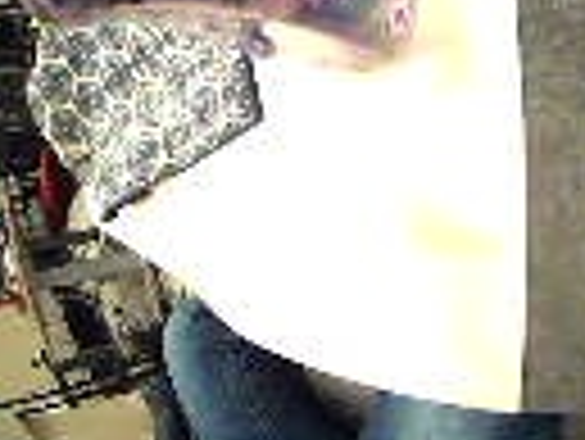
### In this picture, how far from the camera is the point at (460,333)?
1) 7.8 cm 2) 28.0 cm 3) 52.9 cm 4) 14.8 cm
4

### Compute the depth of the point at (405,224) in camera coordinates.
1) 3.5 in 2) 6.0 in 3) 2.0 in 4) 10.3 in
2

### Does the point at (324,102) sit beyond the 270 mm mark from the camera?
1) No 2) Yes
1

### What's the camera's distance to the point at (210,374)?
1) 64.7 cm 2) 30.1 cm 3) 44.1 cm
3

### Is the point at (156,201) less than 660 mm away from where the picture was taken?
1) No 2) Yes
2

